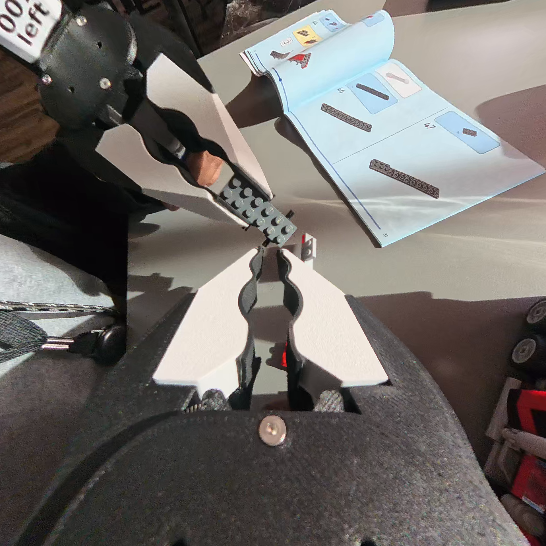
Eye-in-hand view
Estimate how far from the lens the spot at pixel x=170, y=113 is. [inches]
around 5.3 inches

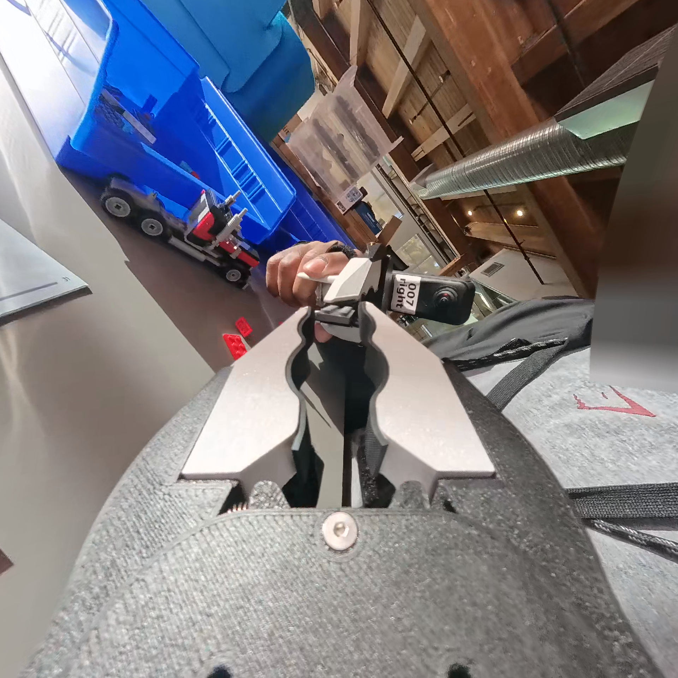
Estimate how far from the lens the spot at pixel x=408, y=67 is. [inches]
around 164.4 inches

